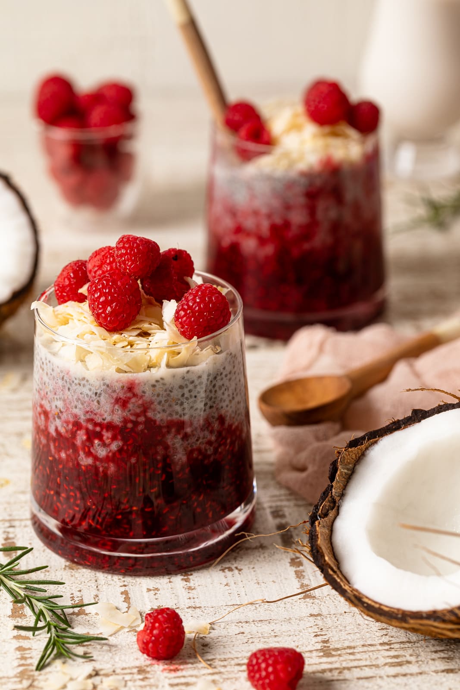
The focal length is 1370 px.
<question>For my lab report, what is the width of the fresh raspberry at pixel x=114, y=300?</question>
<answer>roughly 20 mm</answer>
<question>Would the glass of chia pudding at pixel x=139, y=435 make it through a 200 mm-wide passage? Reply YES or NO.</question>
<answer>YES</answer>
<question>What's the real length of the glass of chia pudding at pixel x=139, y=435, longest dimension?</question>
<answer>roughly 120 mm</answer>
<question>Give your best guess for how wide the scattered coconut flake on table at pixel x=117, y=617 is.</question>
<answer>roughly 11 mm</answer>
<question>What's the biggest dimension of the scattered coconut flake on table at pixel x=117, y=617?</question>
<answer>roughly 16 mm</answer>
